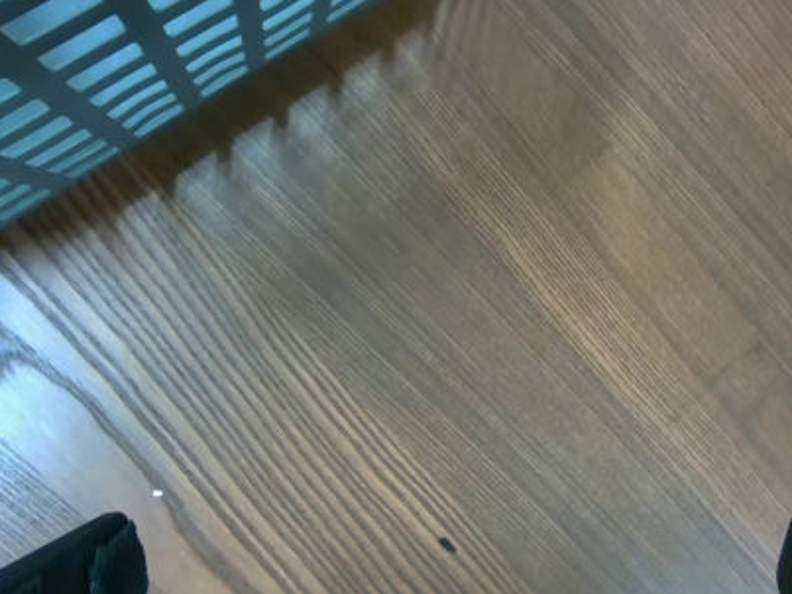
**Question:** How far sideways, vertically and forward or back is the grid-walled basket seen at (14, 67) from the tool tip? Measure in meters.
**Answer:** left by 0.127, then up by 0.058, then forward by 0.122

